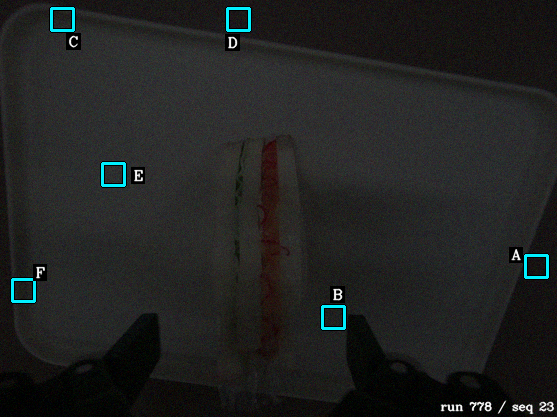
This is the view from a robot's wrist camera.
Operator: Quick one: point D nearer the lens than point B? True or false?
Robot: True.
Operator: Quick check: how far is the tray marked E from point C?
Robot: Roughly 4.0 inches in a straight line.
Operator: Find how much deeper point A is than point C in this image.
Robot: Approximately 1.7 inches.
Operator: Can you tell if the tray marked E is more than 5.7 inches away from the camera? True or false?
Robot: True.
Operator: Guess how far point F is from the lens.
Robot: Roughly 10.4 inches.
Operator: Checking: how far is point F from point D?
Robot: Looks like 10.2 inches.
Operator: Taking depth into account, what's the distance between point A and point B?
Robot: About 6.3 inches.
